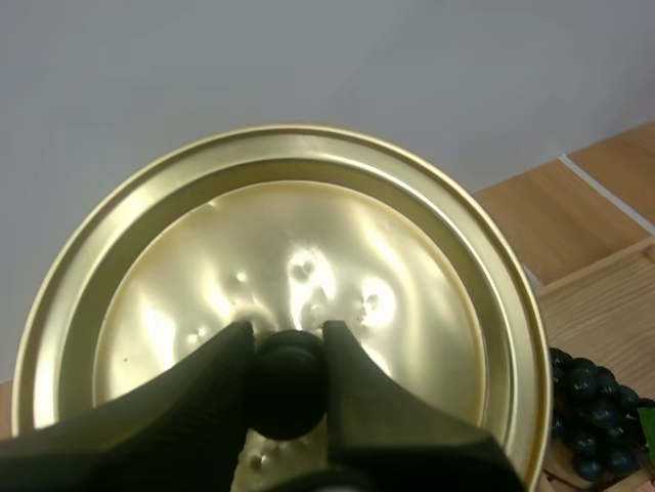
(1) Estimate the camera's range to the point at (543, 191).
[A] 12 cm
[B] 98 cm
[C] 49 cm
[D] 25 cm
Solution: C
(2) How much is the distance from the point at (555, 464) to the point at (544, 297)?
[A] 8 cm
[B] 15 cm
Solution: B
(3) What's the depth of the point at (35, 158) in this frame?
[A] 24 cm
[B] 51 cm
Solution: A
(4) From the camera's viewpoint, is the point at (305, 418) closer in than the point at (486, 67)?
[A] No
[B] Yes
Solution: B
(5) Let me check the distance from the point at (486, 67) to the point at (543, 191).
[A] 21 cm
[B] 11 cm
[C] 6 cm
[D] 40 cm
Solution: A
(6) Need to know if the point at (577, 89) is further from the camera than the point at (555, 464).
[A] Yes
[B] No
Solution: A
